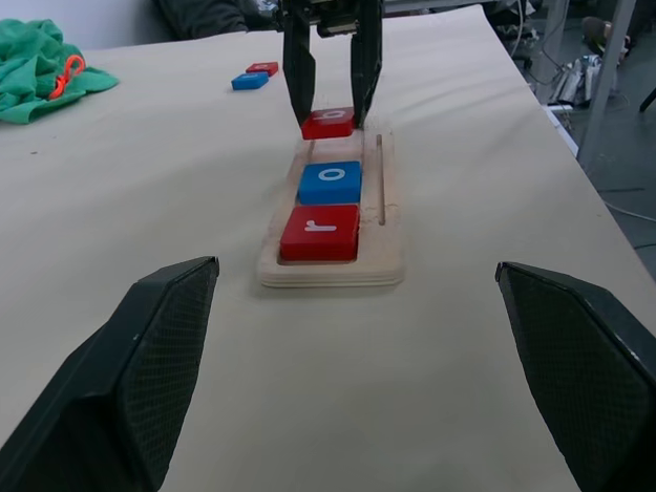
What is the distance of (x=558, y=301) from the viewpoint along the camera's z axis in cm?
7.7

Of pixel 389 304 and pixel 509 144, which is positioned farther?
pixel 509 144

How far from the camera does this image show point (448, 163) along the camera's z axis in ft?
0.779

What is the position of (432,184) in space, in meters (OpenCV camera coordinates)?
(0.056, -0.033, 0.221)

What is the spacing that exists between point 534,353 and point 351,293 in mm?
83

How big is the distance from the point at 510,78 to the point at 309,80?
0.200m

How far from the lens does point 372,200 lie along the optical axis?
19.9 cm

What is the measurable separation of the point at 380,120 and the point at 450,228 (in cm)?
11.6

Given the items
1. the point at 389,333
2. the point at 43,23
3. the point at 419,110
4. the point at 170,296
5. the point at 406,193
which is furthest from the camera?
the point at 43,23

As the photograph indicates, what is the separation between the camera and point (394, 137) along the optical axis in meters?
0.265

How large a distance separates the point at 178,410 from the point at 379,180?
6.35 inches

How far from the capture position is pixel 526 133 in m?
0.262

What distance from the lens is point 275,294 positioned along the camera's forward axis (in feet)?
0.543

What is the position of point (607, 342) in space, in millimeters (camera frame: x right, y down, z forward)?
(44, 15, 64)

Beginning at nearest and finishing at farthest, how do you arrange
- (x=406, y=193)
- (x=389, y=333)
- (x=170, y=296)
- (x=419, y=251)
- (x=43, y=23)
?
(x=170, y=296)
(x=389, y=333)
(x=419, y=251)
(x=406, y=193)
(x=43, y=23)

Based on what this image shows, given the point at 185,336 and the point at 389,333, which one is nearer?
the point at 185,336

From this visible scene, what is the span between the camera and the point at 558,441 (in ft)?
0.253

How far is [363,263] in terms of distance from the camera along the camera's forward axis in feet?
0.533

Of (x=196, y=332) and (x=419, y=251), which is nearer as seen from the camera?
(x=196, y=332)

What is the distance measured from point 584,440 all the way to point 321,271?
0.107 m

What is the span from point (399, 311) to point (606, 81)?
4.697ft

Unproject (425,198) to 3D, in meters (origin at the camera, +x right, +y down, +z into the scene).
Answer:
(0.050, -0.024, 0.210)

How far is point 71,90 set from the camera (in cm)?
45.2
